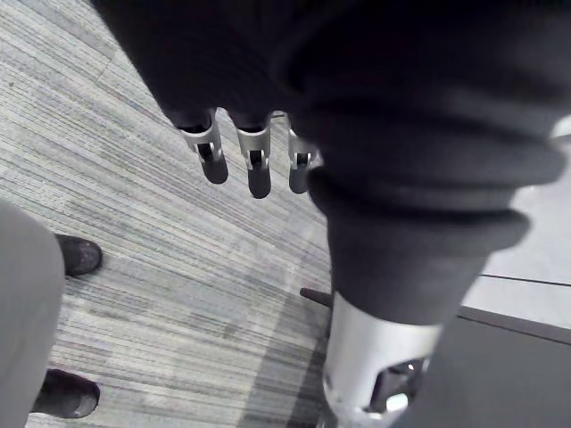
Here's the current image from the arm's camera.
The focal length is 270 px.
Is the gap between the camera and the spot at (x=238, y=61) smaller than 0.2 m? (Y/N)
Y.
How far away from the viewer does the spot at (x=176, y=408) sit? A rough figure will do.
0.55 m.
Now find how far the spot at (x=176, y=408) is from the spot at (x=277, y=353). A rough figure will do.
0.24 m.
